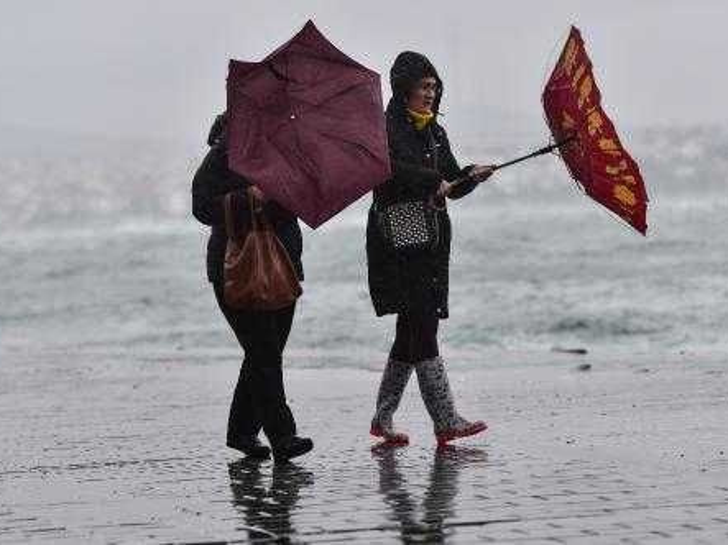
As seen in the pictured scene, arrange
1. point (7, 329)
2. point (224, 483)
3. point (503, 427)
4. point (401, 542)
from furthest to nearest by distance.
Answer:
point (7, 329), point (503, 427), point (224, 483), point (401, 542)

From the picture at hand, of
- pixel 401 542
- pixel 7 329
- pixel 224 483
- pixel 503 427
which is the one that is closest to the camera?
pixel 401 542

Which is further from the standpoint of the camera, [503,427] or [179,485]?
[503,427]

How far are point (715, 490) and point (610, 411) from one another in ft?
20.3

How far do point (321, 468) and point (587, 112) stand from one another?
1715 mm

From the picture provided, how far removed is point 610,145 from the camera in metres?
14.6

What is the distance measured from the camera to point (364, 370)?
85.5 feet

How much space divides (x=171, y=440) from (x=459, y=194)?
2.64 m

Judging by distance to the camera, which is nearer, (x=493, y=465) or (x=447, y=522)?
(x=447, y=522)

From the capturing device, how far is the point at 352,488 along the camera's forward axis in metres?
12.9

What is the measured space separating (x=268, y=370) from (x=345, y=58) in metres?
1.33

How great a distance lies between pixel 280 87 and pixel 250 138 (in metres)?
0.26

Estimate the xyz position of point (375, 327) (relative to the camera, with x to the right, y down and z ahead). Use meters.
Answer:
(0.15, 0.70, 48.31)

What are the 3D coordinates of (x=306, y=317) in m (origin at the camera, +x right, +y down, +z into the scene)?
(-0.83, 0.65, 55.10)

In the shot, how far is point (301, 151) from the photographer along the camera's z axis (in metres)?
13.9

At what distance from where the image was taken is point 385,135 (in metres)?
14.1

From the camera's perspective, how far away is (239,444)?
1483 centimetres

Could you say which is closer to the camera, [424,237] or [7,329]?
[424,237]

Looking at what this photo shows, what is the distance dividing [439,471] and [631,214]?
1432 mm

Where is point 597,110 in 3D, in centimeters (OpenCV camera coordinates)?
(89, -62, 1455)

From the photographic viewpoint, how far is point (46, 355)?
106ft

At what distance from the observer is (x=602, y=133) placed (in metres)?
14.6

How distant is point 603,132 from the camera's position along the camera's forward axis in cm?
1458
